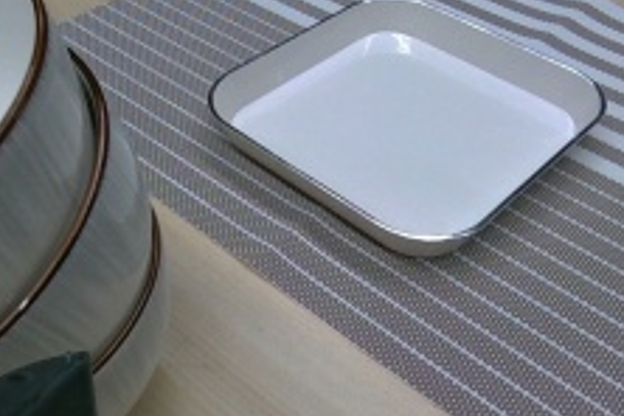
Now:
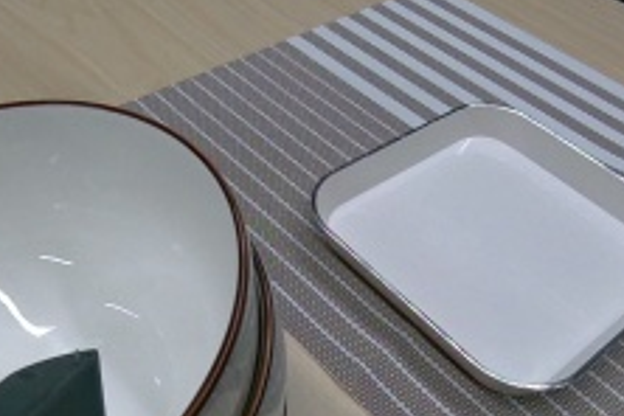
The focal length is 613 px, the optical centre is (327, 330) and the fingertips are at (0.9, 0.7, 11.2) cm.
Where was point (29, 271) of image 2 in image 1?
out of view
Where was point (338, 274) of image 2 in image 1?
[245, 169]
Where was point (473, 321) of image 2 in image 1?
[380, 194]
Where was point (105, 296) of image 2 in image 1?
out of view
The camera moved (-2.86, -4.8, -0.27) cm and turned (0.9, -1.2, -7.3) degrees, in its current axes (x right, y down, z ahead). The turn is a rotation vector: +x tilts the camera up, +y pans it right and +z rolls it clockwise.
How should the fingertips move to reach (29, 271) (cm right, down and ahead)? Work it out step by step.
Same point in image 1: out of view, so can't triangulate
Depth by eye: about 17.1 cm
Right of the camera = (x - centre x) * depth / focal length = (29 - 327) * 17.1 / 613 = -8.3 cm
Down from the camera = (y - centre y) * depth / focal length = (271 - 330) * 17.1 / 613 = -1.6 cm
From the fingertips = (right, down, depth) - fingertips = (-8.3, -1.6, 17.1) - (0.9, 0.7, 11.2) = (-9.2, -2.3, 5.9) cm
Between the fingers? no
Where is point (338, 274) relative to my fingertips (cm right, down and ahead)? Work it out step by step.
Same point in image 1: (245, 169)
Lens distortion: small
Without the rotation = (245, 169) rotated by (-0.9, 1.2, 7.3) degrees = (279, 171)
Disparity in y = 171 - 274 = -103 px
Pixels from centre = 171 - 330 = -159 px
Depth = (focal length * move down - pixels from centre * move ahead) / disparity = (613 * (-4.8) - (-159) * (-0.27)) / (-103) = (-2942.4 - 42.93) / (-103) = -2985.33 / (-103) = 29.0 cm
Right of the camera = (x - centre x) * depth / focal length = (338 - 327) * 29.0 / 613 = 0.5 cm
Down from the camera = (y - centre y) * depth / focal length = (274 - 330) * 29.0 / 613 = -2.6 cm
From the fingertips = (right, down, depth) - fingertips = (0.5, -2.6, 29.0) - (0.9, 0.7, 11.2) = (-0.4, -3.3, 17.8) cm
Between the fingers? no
